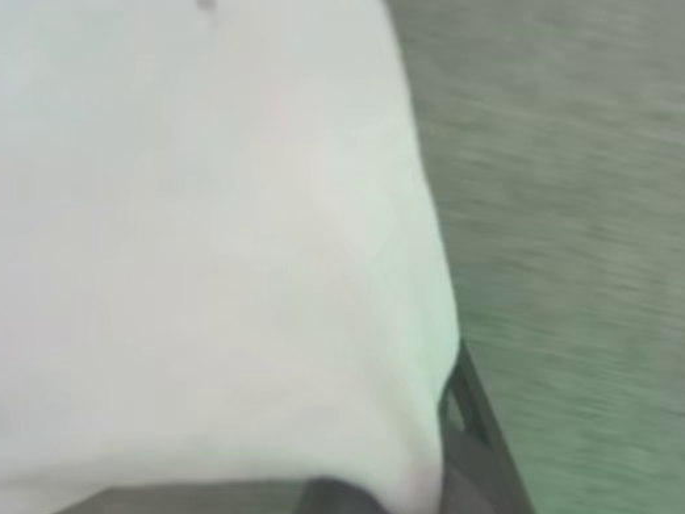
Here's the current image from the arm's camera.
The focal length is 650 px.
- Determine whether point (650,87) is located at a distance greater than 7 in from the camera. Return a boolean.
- False
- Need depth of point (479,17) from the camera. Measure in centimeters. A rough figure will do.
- 11 cm.
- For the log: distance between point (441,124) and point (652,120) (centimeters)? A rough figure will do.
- 4 cm.
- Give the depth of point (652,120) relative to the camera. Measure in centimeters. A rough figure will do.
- 11 cm.
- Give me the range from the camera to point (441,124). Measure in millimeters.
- 108 mm.
